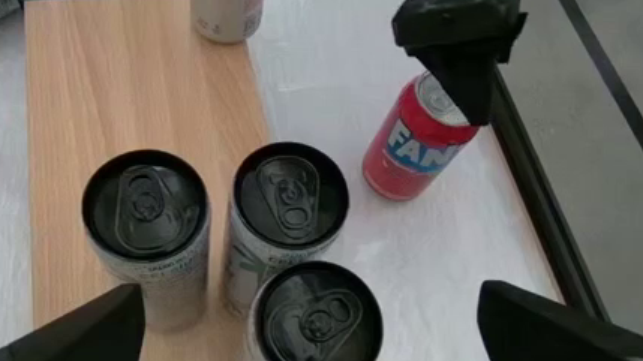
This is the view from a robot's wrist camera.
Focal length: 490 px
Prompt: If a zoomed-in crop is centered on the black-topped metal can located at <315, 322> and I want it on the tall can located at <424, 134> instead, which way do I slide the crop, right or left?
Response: right

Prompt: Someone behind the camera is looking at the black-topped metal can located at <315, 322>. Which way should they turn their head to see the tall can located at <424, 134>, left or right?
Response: right

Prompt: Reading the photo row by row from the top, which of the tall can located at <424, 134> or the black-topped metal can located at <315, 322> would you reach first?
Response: the tall can

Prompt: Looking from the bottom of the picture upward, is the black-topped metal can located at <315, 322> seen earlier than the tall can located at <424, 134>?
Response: yes

